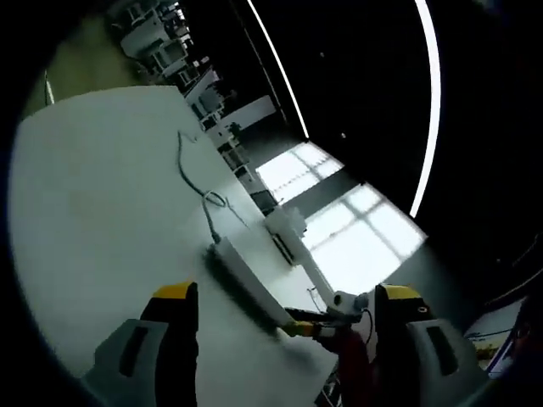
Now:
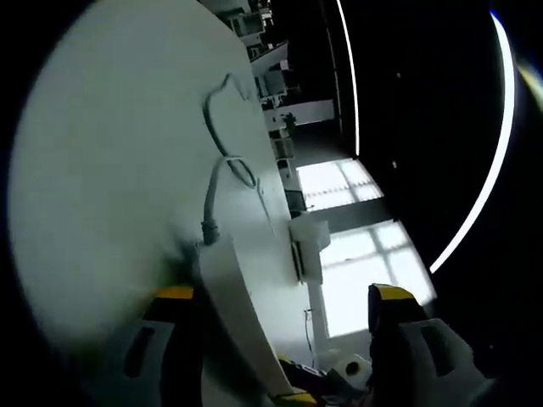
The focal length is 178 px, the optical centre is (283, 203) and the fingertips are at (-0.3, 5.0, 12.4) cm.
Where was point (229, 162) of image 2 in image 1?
[207, 198]
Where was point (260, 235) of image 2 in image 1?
[243, 241]
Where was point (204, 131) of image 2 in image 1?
[183, 185]
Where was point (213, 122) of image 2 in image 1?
[186, 175]
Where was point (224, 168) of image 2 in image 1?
[206, 203]
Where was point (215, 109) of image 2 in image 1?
[185, 165]
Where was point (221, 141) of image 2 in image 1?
[195, 185]
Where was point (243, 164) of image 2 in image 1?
[213, 193]
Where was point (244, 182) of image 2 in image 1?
[218, 205]
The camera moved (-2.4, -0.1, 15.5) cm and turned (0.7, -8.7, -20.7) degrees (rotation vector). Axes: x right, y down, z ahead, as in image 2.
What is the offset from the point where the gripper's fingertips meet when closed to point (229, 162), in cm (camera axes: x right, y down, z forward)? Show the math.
Same point in image 1: (207, 198)
Lens distortion: too large to triangulate
Depth ~ 25.4 cm
Right of the camera ~ -8.2 cm
Down from the camera ~ -6.2 cm
Offset = (right, down, depth) - fingertips = (-8.2, -6.2, 25.4) - (-0.3, 5.0, 12.4) = (-7.9, -11.2, 13.0) cm
Would closing now pinch that exact spot? no
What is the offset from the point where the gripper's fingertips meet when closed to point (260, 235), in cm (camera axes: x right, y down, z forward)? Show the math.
Same point in image 1: (243, 241)
Lens distortion: small
Corrected for the turn = (243, 241) rotated by (-0.7, 8.7, 20.7) degrees = (259, 231)
Shift in y = 231 - 235 = -4 px, too small to triangulate
Depth ~ 35.5 cm
Right of the camera ~ -4.9 cm
Down from the camera ~ 6.5 cm
Offset = (right, down, depth) - fingertips = (-4.9, 6.5, 35.5) - (-0.3, 5.0, 12.4) = (-4.6, 1.5, 23.1) cm
Would closing now pinch that exact spot? no
